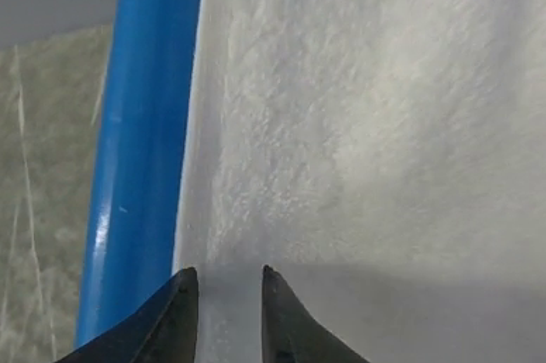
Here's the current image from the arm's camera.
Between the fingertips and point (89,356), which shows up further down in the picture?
In the picture, point (89,356) appears further down.

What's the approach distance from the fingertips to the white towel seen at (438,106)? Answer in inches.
Around 1.4 in forward.

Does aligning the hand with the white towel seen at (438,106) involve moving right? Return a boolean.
True

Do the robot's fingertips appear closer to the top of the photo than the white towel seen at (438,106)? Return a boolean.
False.

